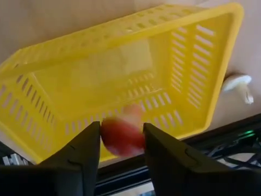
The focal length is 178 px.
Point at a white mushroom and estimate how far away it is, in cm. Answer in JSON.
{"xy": [238, 86], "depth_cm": 19.3}
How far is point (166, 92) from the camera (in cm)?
18.5
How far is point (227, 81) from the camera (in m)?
0.20
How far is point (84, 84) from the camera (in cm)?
16.9
